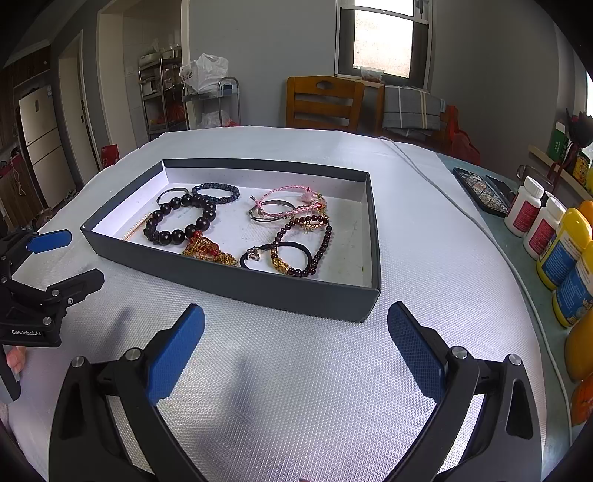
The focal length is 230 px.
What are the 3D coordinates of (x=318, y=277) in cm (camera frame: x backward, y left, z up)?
(-18.3, -2.0, -2.7)

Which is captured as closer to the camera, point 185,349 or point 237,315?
point 185,349

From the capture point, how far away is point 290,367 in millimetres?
130

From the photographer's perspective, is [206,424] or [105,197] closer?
[206,424]

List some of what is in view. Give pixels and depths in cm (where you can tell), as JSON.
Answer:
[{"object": "blue bead bracelet", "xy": [217, 193]}, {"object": "dark grey box lid", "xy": [259, 289], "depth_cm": 14.8}, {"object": "dark red bead bracelet", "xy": [307, 243]}, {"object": "wooden chair", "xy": [326, 99], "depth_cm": 104.3}, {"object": "dark patterned case", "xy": [481, 191], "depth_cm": 31.4}, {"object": "large black bead bracelet", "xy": [178, 220]}]

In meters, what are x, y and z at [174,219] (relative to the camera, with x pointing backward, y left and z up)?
(-0.241, 0.140, 0.028)

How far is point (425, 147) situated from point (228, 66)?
116.4 cm

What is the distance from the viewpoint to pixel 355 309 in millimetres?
141

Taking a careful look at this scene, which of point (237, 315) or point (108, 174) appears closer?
point (237, 315)

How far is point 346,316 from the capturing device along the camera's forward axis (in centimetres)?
15.0

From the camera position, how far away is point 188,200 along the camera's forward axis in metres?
0.25

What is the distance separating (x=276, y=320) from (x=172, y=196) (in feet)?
0.77

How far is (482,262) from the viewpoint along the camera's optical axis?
19.6cm

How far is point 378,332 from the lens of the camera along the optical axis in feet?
0.49

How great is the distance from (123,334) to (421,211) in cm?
35.1

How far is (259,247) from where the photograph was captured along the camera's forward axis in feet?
0.66

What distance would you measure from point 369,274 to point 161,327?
163 millimetres

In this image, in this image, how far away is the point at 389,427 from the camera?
96mm
